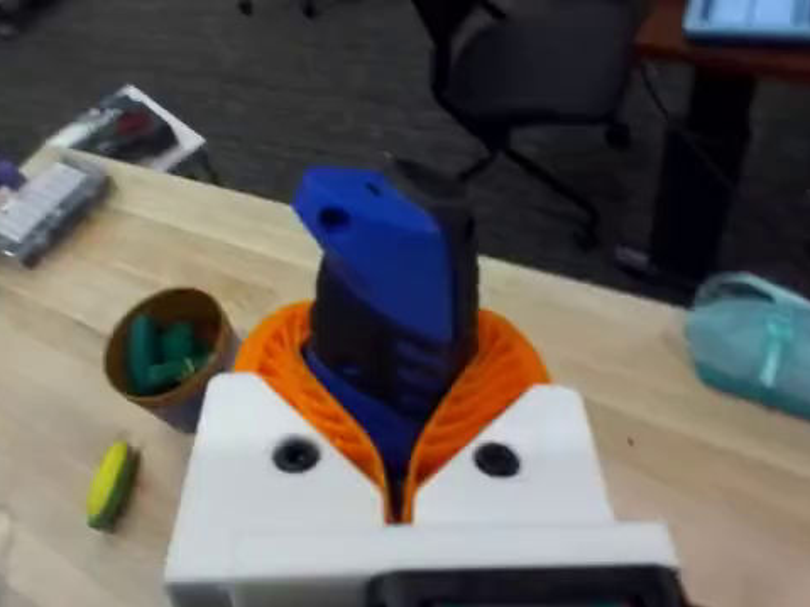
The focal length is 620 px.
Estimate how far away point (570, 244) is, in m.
1.837
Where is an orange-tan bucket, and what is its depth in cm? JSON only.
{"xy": [173, 352], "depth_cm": 70.6}
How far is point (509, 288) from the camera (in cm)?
74.6
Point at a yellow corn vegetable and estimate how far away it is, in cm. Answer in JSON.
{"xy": [114, 482], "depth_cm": 65.5}
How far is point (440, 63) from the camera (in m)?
1.555
